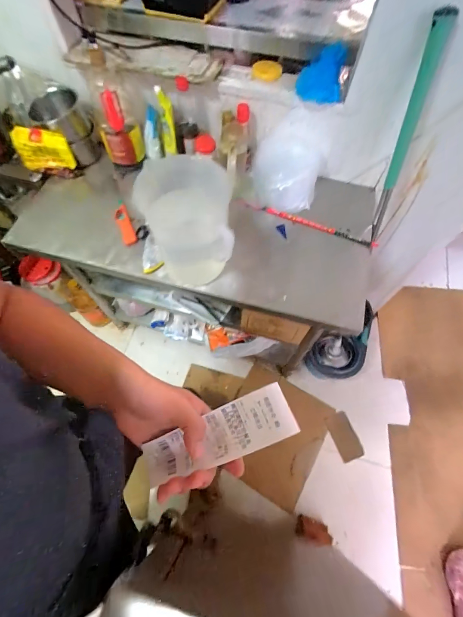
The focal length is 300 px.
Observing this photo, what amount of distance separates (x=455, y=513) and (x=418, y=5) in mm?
1670

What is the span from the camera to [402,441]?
1.390m

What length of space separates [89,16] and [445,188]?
3.794 ft

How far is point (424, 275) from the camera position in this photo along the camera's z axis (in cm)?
174.0

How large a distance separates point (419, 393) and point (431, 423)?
136mm

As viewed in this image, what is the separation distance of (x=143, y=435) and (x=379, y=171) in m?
0.972

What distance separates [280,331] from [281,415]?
677mm

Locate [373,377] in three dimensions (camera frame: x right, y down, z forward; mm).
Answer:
(700, 341, 1477)

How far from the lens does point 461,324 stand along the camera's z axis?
1.355m

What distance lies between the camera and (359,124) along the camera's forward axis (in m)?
0.828

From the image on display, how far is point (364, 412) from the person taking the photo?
1421mm

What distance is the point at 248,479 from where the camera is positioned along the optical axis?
4.309ft

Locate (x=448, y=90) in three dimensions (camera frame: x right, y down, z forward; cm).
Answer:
(50.3, -50.6, 69.3)

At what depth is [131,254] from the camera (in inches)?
32.57

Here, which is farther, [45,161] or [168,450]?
[45,161]

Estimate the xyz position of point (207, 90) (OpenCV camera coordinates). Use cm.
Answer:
(-6.6, -59.3, 81.3)

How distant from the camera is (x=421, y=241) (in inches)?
40.95

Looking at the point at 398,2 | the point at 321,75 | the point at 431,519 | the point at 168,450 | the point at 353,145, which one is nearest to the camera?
the point at 168,450

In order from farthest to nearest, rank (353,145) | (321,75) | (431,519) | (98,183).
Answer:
(431,519)
(98,183)
(353,145)
(321,75)

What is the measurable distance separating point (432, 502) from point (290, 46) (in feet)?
5.694

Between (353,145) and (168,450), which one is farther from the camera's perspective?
(353,145)

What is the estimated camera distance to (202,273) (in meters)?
0.790
